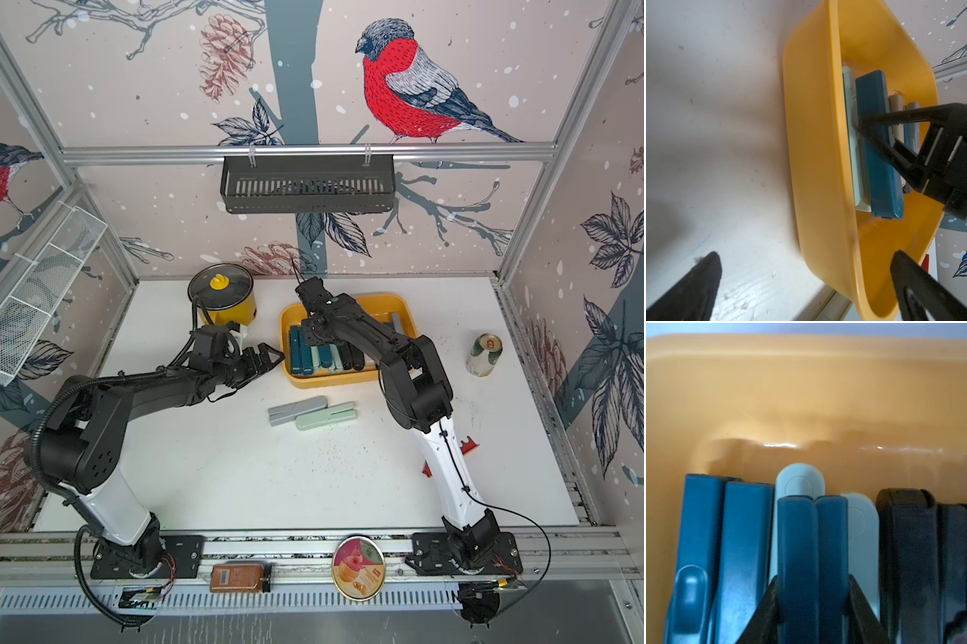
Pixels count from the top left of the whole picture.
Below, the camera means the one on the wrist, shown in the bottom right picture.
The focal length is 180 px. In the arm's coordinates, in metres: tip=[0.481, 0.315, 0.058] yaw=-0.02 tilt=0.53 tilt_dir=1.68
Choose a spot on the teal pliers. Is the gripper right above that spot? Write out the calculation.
Teal pliers: pixel (863, 553)
Spot straight below the gripper: (814, 584)
Error right in the image: about 0.027 m
Error up in the image: about 0.014 m
Image right, in the arm's axes = (cos(yaw), sin(yaw)) = (cos(-0.02), sin(-0.02)) = (1.000, -0.020)
Image up, in the arm's axes = (-sin(yaw), cos(yaw)) = (0.020, 1.000)
Move = error right * image right + error up * image up = 0.027 * (1.000, -0.020) + 0.014 * (0.020, 1.000) = (0.027, 0.013) m
New position = tip + move = (0.481, 0.315) + (0.027, 0.013) = (0.508, 0.328) m
Length of the move = sqrt(0.027^2 + 0.013^2) = 0.030 m
Lined up (within 0.02 m)? 0.030 >= 0.02, so no
